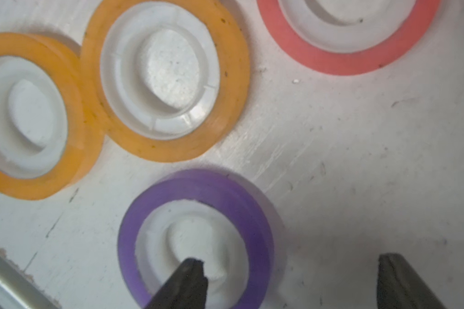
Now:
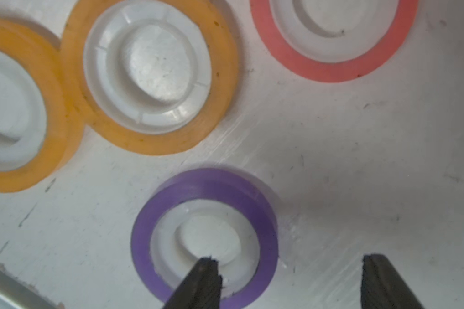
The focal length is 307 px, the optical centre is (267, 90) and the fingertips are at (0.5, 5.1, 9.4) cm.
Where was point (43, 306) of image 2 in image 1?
out of view
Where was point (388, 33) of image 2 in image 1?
[412, 15]
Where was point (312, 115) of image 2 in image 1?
[332, 116]
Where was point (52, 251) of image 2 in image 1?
[74, 265]
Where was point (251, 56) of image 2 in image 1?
[263, 54]
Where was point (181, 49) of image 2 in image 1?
[192, 51]
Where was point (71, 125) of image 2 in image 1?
[90, 132]
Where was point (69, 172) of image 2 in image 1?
[91, 181]
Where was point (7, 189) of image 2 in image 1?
[33, 197]
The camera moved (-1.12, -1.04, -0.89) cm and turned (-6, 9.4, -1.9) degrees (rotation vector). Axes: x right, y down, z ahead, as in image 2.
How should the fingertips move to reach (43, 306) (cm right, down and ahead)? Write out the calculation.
In image 1: out of view, so can't triangulate
Estimated depth ≈ 12.1 cm
Right of the camera ≈ -8.9 cm
Down from the camera ≈ 8.0 cm
From the fingertips = (right, down, depth) - fingertips = (-8.9, 8.0, 12.1) - (0.5, 5.1, 9.4) = (-9.4, 2.9, 2.7) cm
Between the fingers? no
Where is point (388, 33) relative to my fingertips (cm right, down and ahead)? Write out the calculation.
In image 1: (412, 15)
Lens distortion: small
Without the rotation = (412, 15) rotated by (6, -9.4, 1.9) degrees = (360, -10)
Shift in y = -10 - 33 = -43 px
Pixels from centre = -10 - 90 = -100 px
Depth = (focal length × move down - pixels from centre × move ahead) / shift = (307 × (-1.04) - (-100) × (-0.89)) / (-43) = (-319.28 - 89) / (-43) = -408.28 / (-43) = 9.5 cm
Right of the camera ≈ 3.8 cm
Down from the camera ≈ -1.6 cm
From the fingertips = (right, down, depth) - fingertips = (3.8, -1.6, 9.5) - (0.5, 5.1, 9.4) = (3.3, -6.7, 0.1) cm
Between the fingers? no
